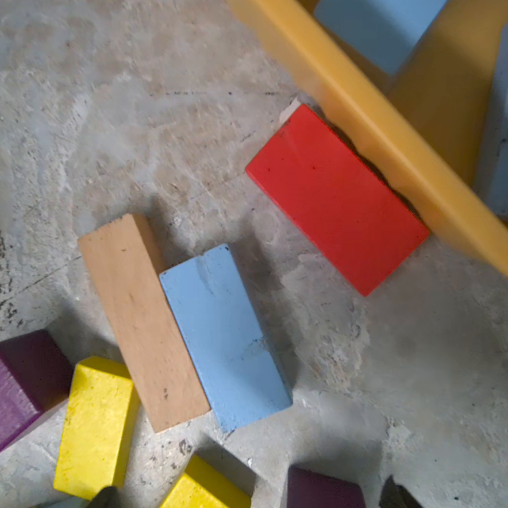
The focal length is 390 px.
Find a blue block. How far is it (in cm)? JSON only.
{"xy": [246, 390], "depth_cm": 14.1}
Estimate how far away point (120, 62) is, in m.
0.153
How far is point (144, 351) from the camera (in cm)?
14.5
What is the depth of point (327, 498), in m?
0.140
